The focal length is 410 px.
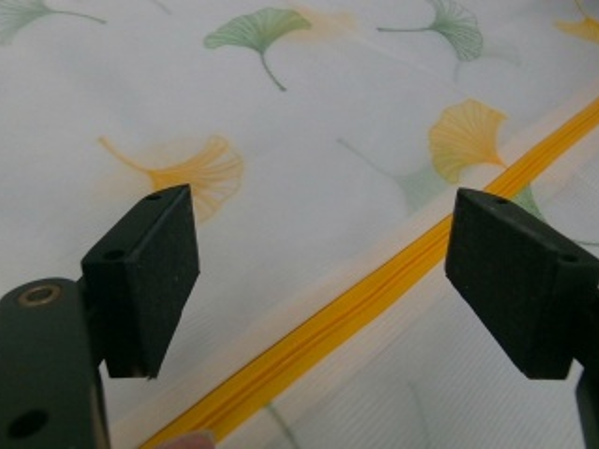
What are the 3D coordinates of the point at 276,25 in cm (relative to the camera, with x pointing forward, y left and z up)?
(21.6, 1.3, 10.7)

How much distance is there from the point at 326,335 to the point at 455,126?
11.7 centimetres

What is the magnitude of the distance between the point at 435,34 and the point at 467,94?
0.161 feet

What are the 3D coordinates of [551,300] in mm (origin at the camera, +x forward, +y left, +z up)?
(74, -46, -14)

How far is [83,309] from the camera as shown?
0.07 meters

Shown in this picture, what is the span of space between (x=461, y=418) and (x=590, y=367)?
6.0 cm

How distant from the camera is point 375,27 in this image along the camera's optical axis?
0.22 metres

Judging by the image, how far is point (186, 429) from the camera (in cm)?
11.0

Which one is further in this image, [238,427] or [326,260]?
[326,260]

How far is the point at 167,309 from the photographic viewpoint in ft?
0.27

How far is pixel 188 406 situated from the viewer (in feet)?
0.37

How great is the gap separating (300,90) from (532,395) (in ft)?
0.49

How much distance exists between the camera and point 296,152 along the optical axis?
16.8cm

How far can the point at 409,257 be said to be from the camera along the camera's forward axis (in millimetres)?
147

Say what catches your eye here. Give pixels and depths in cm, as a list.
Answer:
- cloth [292,122]: 17.8 cm

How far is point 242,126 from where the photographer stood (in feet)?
0.57

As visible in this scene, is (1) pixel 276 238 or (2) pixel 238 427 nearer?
(2) pixel 238 427

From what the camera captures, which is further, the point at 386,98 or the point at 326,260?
the point at 386,98
